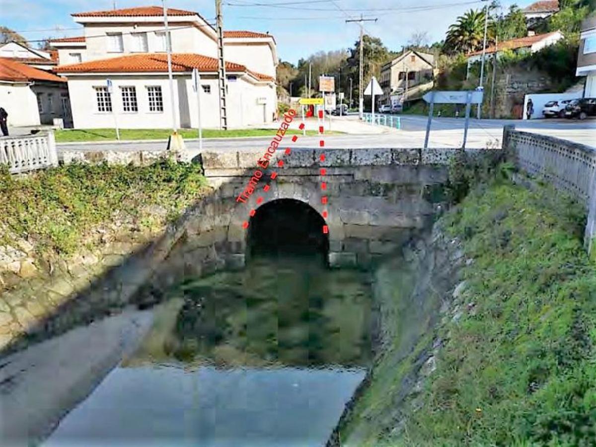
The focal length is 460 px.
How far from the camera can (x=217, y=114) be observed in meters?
24.7

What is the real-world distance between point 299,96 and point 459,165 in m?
52.6

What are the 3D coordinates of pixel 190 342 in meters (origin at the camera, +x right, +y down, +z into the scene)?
(-1.99, 2.21, 8.46)

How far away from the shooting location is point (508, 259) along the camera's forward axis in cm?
570

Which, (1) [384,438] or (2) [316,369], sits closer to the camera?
(1) [384,438]

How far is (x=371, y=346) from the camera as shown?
26.7 feet

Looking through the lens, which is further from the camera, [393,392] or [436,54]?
[436,54]

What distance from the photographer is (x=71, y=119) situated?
100 feet

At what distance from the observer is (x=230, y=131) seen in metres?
21.4

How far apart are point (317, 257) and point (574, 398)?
9762mm

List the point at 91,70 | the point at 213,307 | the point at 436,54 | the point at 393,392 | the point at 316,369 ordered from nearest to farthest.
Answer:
the point at 393,392, the point at 316,369, the point at 213,307, the point at 91,70, the point at 436,54

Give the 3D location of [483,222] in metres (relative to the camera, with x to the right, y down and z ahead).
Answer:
(3.09, -0.01, 7.61)

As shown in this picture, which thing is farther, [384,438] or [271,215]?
[271,215]

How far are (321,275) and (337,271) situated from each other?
44 cm

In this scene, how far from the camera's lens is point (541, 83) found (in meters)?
32.5

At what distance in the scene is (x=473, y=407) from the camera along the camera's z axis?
3449 millimetres

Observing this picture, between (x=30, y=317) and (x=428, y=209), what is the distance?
8.88 meters

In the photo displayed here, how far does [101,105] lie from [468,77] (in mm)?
26644

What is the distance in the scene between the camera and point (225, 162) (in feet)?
37.4

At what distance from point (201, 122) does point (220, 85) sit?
7.97 ft

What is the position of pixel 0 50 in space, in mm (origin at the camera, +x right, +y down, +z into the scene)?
(-24294, -14122, 37219)

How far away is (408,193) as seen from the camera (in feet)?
37.7

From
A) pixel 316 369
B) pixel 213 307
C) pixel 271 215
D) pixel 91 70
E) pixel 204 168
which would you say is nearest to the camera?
pixel 316 369
